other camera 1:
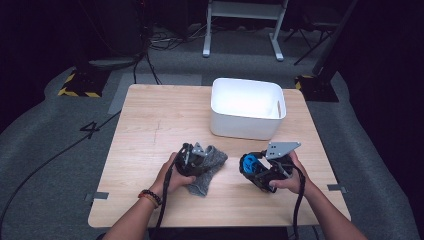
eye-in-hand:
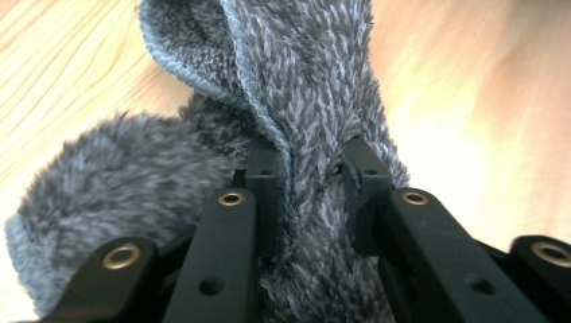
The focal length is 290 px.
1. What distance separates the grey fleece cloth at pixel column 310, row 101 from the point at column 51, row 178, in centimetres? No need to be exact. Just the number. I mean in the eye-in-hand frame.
8
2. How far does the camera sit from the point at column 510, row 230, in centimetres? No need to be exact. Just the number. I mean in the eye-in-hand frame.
12
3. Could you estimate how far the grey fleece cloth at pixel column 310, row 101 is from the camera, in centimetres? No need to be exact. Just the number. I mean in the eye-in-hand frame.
9
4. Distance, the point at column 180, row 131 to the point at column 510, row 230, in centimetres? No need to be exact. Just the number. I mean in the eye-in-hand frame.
14
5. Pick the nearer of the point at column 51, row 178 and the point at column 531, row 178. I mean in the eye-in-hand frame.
point at column 51, row 178
